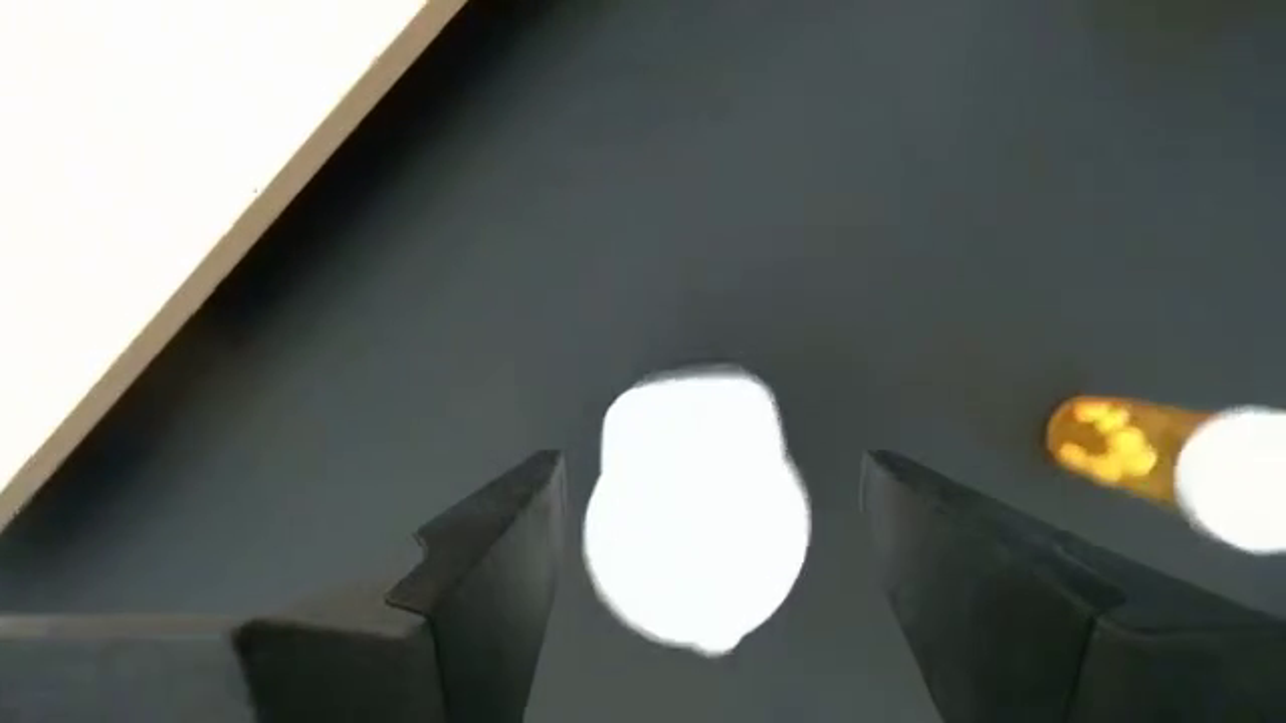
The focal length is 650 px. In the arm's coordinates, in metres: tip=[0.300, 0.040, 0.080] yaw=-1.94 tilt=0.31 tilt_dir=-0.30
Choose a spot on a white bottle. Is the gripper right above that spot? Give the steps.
White bottle: at (692, 501)
Going straight down, the gripper lands at: (704, 467)
Error right in the picture ≈ -0.002 m
Error up in the picture ≈ -0.006 m
Picture right, in the arm's axes = (cos(yaw), sin(yaw)) = (cos(-1.94), sin(-1.94)) = (-0.361, -0.933)
Picture up, in the arm's axes = (-sin(yaw), cos(yaw)) = (0.933, -0.361)
Move = error right * picture right + error up * picture up = -0.002 * (-0.361, -0.933) + (-0.006) * (0.933, -0.361) = (-0.005, 0.004) m
Target = tip + move = (0.300, 0.040) + (-0.005, 0.004) = (0.295, 0.044) m
Distance to move = sqrt((-0.005)^2 + 0.004^2) = 0.006 m
Lined up (within 0.02 m)? 0.006 < 0.02, so yes
